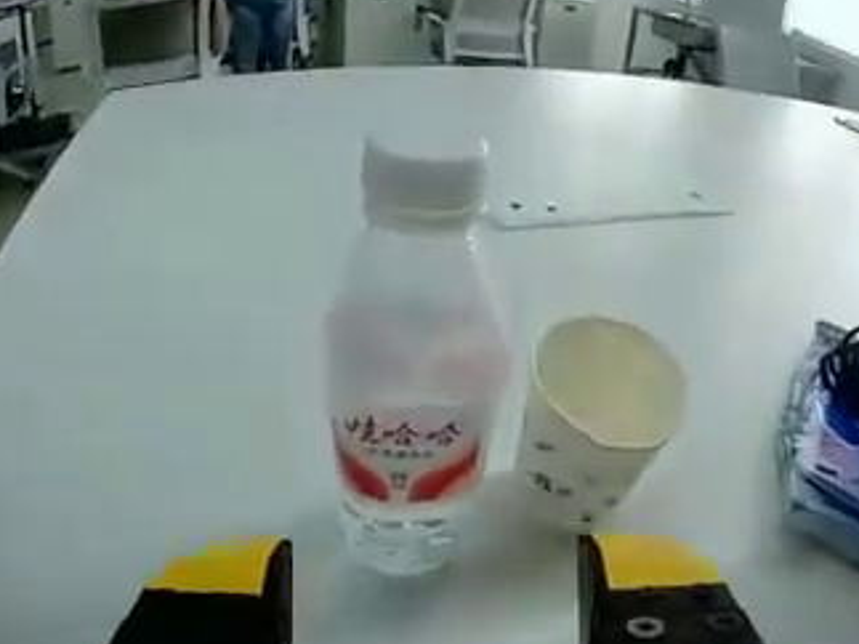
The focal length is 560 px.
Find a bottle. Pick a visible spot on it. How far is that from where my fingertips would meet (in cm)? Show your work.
Where the fingertips would meet: pixel (426, 511), depth ≈ 12.4 cm
Bottle: pixel (416, 347), depth ≈ 14.3 cm
Ahead = object depth - fingertip depth = 14.3 - 12.4 = 1.9 cm
Right of the fingertips ≈ -0.3 cm
Down from the fingertips ≈ -3.7 cm
Total distance = √(ahead² + right² + down²) = √(1.9² + (-0.3)² + (-3.7)²) = 4.2 cm
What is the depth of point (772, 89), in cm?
140.1
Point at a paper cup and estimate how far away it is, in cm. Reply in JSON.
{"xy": [607, 395], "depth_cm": 24.3}
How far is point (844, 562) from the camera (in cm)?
20.9
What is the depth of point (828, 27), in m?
2.078
